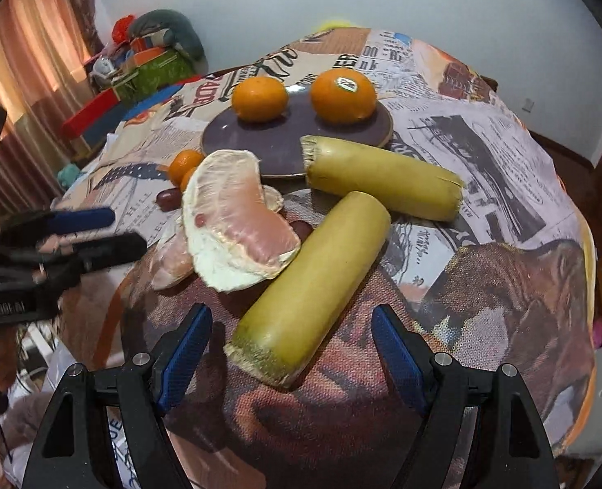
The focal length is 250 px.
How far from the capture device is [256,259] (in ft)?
0.379

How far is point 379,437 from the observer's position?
83mm

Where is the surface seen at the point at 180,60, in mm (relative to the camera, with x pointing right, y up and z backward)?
(-775, 1217, -1194)

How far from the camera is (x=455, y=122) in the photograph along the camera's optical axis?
9.10 inches

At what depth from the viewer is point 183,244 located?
0.486ft

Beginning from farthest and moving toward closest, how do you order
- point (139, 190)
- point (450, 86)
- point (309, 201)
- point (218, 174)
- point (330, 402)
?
point (450, 86), point (139, 190), point (309, 201), point (218, 174), point (330, 402)

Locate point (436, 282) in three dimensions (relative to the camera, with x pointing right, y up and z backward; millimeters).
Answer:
(78, -21, -129)

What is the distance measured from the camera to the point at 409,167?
0.462 ft

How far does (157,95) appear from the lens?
822 mm

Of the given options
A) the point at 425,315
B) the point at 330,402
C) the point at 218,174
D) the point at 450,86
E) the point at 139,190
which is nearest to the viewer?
the point at 330,402

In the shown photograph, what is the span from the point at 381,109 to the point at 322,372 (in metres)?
0.248

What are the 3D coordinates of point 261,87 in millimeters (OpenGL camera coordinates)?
(-40, 167, -228)

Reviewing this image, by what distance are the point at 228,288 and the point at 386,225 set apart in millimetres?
91

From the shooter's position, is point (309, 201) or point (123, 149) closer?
point (309, 201)

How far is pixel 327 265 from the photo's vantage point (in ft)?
0.380

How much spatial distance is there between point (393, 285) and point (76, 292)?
0.246m

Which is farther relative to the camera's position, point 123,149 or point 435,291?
point 123,149

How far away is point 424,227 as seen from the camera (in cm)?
15.2

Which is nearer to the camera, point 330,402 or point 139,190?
point 330,402

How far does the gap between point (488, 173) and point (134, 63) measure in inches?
66.49

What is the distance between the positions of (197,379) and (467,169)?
0.838 ft

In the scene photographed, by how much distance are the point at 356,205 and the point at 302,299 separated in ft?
0.203

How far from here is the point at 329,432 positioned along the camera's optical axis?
3.44 inches
